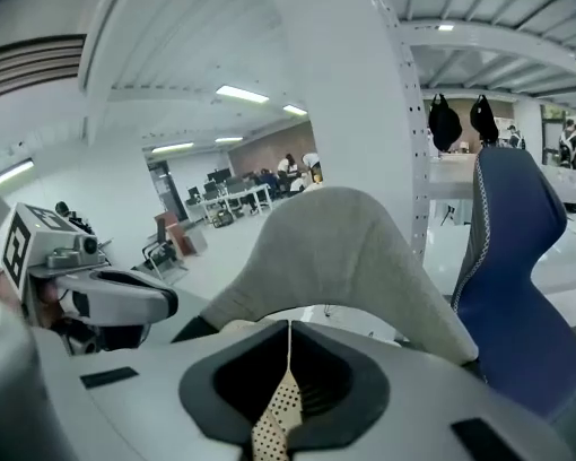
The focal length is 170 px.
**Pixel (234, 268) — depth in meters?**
around 2.4 m

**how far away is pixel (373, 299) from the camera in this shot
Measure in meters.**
around 0.3 m

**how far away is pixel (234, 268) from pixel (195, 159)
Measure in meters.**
around 4.4 m

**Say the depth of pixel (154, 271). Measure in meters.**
around 2.4 m

